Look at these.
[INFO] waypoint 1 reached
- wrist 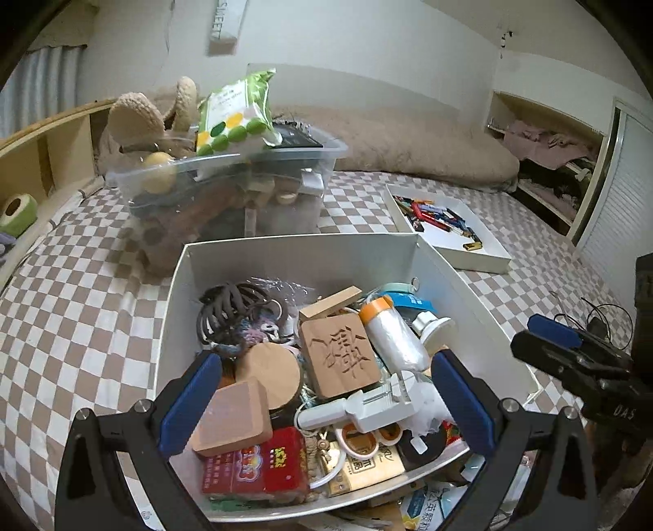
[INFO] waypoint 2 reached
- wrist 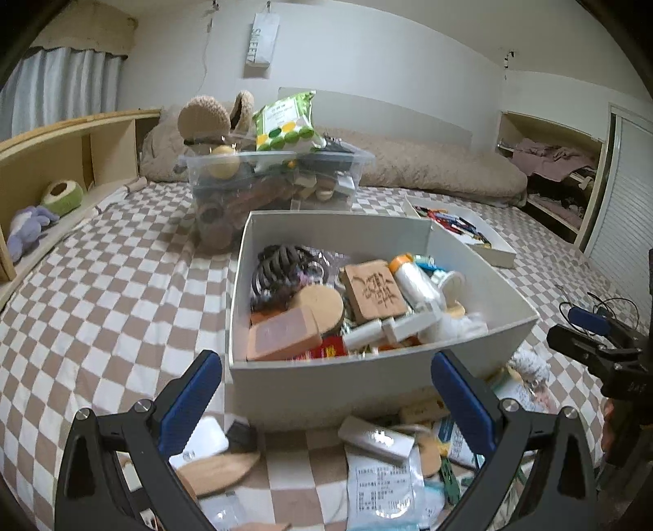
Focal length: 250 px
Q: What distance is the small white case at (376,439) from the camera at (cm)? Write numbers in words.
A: Eighteen centimetres
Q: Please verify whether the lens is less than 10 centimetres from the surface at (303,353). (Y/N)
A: N
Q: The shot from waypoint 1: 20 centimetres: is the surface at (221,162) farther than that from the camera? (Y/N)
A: Y
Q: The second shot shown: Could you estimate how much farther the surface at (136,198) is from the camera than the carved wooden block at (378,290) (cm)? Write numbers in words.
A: Thirty-one centimetres
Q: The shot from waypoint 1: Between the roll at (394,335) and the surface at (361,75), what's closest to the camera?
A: The roll at (394,335)
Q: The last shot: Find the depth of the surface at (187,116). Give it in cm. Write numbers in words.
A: Thirty-two centimetres
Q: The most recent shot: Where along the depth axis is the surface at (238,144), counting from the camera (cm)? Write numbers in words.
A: Thirty-seven centimetres
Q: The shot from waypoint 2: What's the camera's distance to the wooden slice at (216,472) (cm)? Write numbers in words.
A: Fourteen centimetres
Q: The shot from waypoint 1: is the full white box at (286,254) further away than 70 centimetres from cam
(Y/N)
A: N
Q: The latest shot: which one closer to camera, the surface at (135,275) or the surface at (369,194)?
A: The surface at (135,275)
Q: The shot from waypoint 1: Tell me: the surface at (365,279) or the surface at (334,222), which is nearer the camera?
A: The surface at (365,279)
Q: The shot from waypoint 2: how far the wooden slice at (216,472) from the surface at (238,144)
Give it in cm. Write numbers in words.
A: Forty-five centimetres
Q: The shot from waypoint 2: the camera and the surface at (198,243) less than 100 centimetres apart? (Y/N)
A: Y
